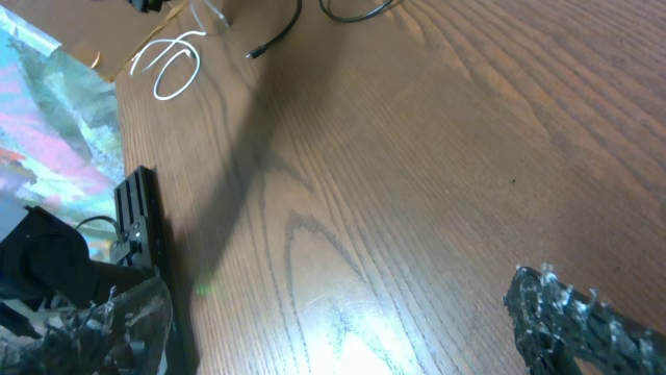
Input: How far is the spot at x=36, y=268 away from the spot at x=229, y=94?
A. 115.8 cm
B. 30.9 cm
C. 59.8 cm
D. 15.9 cm
Output: B
Input: Which one is less deep in the scene, the spot at x=629, y=345 or the spot at x=146, y=95?
A. the spot at x=146, y=95
B. the spot at x=629, y=345
Output: B
Input: Would you say the spot at x=622, y=22 sits under 10 cm away from the camera?
A. No
B. Yes
Output: A
Input: Quick one: depth of the spot at x=36, y=268?
A. 26.7 cm
B. 6.2 cm
C. 12.9 cm
Output: A
Input: How far is the spot at x=146, y=95 from the spot at x=573, y=107?
A. 44.7 cm
B. 92.9 cm
C. 64.5 cm
Output: C
Input: How far into the scene is the spot at x=229, y=94, counting from the camera?
A. 48.7 cm
B. 22.4 cm
C. 105.9 cm
D. 230.6 cm
Output: A
Input: Does the spot at x=573, y=107 lie beyond 50 cm of the camera?
A. Yes
B. No
Output: B
